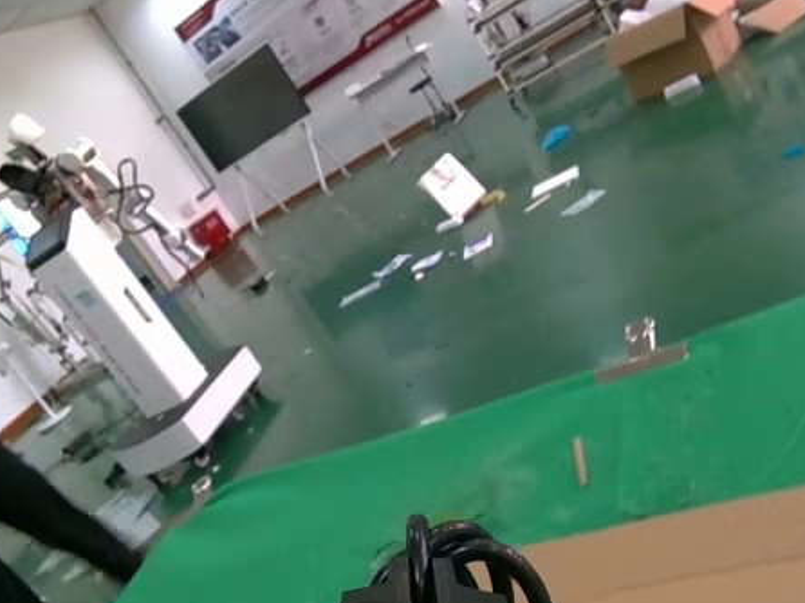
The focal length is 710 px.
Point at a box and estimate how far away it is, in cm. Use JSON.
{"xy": [692, 40], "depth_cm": 364.0}
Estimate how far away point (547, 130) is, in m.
4.91
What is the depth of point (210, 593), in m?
0.64
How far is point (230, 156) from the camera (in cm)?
790.9
